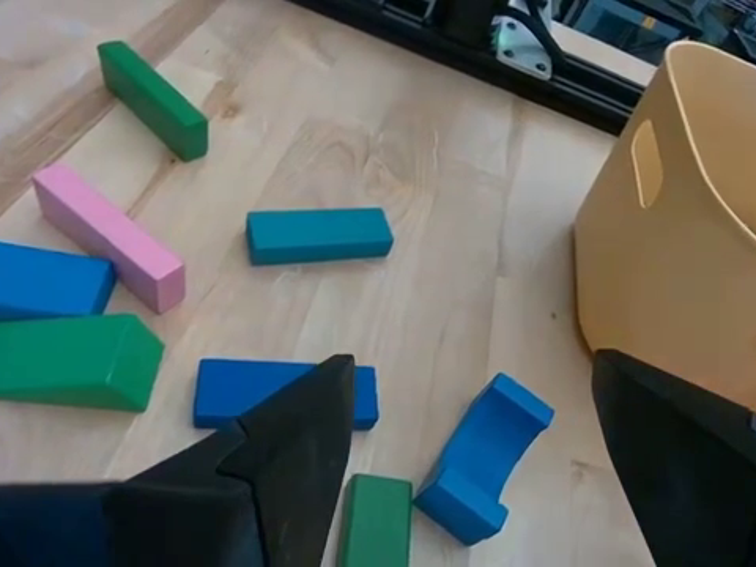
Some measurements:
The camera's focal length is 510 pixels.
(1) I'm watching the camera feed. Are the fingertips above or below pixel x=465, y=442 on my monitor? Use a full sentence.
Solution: The fingertips appear above pixel x=465, y=442 in the picture.
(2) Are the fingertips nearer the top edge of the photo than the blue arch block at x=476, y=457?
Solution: Yes.
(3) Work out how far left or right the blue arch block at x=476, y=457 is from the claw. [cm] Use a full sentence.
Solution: The left-right offset of the blue arch block at x=476, y=457 with respect to the end effector is 1.3 cm to the right.
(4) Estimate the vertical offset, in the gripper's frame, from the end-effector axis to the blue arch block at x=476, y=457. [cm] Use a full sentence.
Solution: In the gripper's frame, the vertical correction needed to align with the blue arch block at x=476, y=457 is 8.8 cm down.
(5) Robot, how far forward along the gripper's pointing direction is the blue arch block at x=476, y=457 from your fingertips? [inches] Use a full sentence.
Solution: The along-axis distance from the fingertips to the blue arch block at x=476, y=457 works out to 3.2 in.
